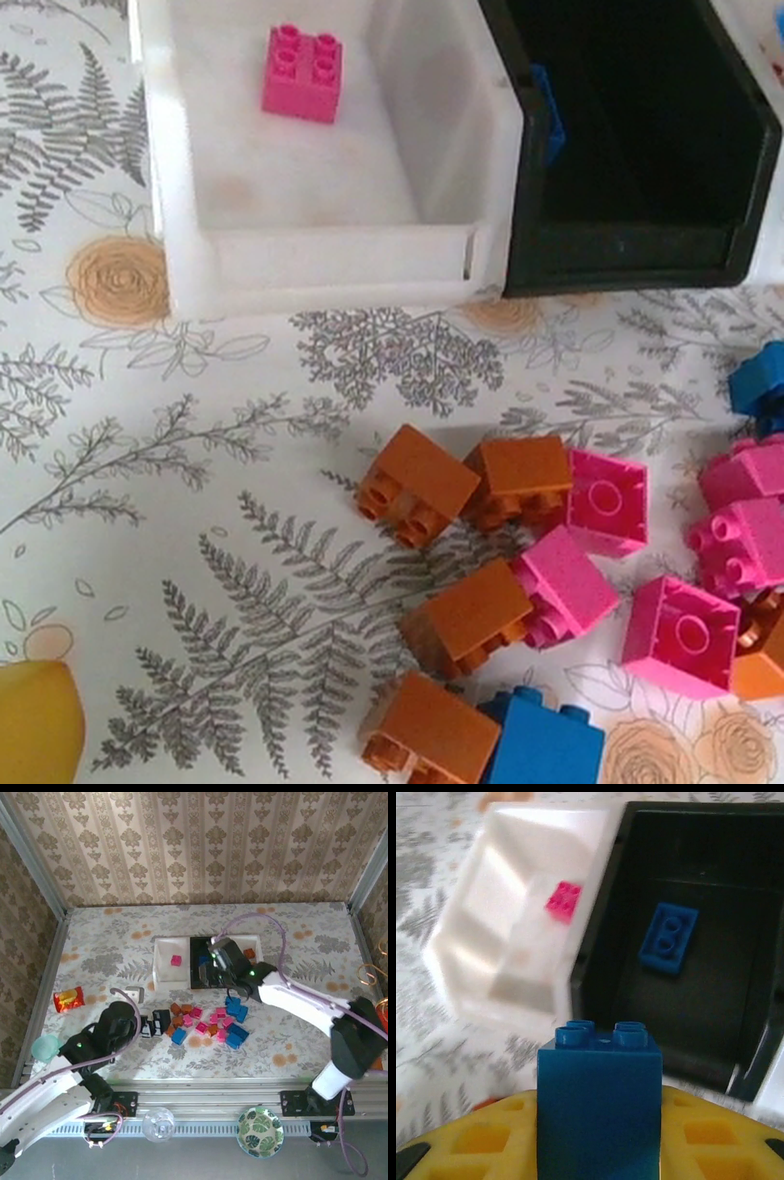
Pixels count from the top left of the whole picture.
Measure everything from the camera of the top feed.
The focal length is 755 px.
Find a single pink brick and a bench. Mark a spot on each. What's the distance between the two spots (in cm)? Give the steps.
Single pink brick: pixel (302, 72), depth: about 31.7 cm
Bench: pixel (27, 474), depth: about 23.5 cm
Offset in the image plane: about 17.9 cm
Depth offset = 31.7 - 23.5 = 8.2 cm
Straight-line distance = sqrt(offset in the image plane^2 + depth offset^2) = sqrt(17.9^2 + 8.2^2) = 19.7 cm
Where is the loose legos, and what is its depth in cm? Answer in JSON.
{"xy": [683, 639], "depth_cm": 26.1}
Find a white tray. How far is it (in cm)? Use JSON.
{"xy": [308, 251], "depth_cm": 25.3}
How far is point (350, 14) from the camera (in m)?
0.349
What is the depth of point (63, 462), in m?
0.240
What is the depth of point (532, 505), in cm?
26.0
